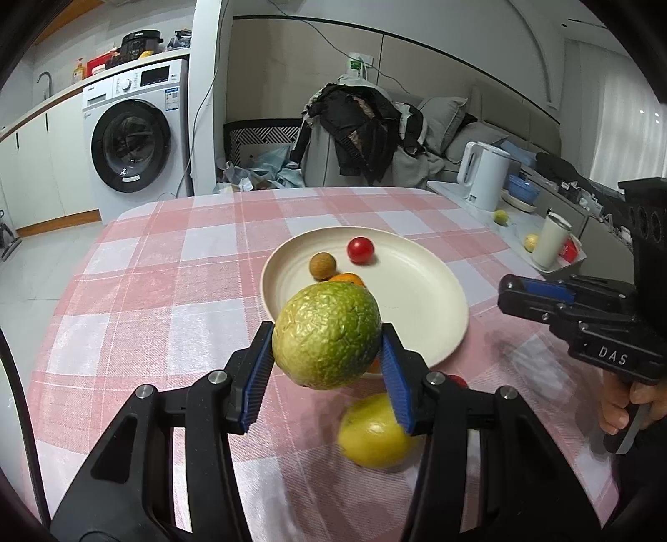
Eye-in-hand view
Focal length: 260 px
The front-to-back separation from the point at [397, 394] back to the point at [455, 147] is 121.1 cm.
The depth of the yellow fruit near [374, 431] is 10.9 cm.
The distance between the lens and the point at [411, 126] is 109.8 cm.
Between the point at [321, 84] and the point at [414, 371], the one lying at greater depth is the point at [321, 84].
